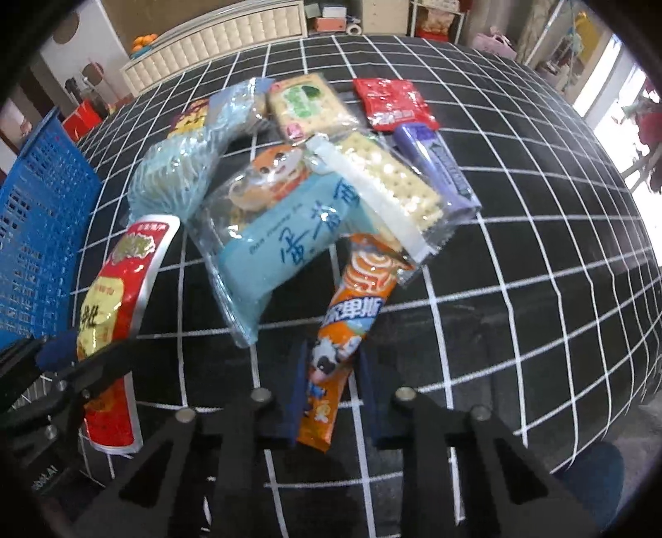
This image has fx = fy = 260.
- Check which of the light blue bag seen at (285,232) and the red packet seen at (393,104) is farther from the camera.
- The red packet
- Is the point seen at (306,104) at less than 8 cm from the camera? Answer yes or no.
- No
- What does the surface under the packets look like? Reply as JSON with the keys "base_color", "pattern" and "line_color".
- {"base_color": "black", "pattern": "grid", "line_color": "white"}
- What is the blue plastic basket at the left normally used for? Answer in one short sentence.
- It is normally used for holding, storing or carrying things.
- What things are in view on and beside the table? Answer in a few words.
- Packaged snacks, a blue basket, black gripper jaws
